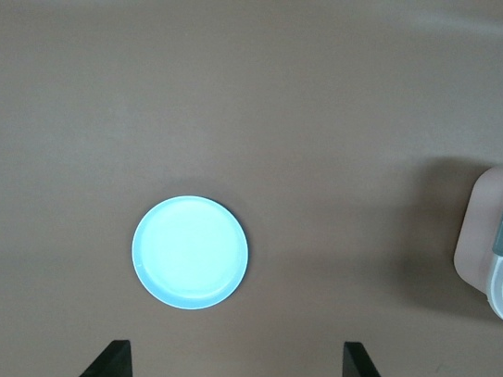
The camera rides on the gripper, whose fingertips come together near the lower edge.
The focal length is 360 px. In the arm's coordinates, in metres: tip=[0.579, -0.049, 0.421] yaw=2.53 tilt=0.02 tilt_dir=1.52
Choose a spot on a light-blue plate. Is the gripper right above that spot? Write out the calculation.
Light-blue plate: pixel (189, 250)
Spot straight below the gripper: (250, 236)
Error right in the image ~ -0.101 m
Error up in the image ~ -0.020 m
Image right, in the arm's axes = (cos(yaw), sin(yaw)) = (cos(2.53), sin(2.53)) = (-0.819, 0.574)
Image up, in the arm's axes = (-sin(yaw), cos(yaw)) = (-0.574, -0.819)
Move = error right * image right + error up * image up = -0.101 * (-0.819, 0.574) + (-0.020) * (-0.574, -0.819) = (0.094, -0.042) m
Goal = tip + move = (0.579, -0.049) + (0.094, -0.042) = (0.673, -0.091) m
Distance to move = sqrt(0.094**2 + (-0.042)**2) = 0.103 m
Lined up (within 0.02 m)? 0.103 >= 0.02, so no
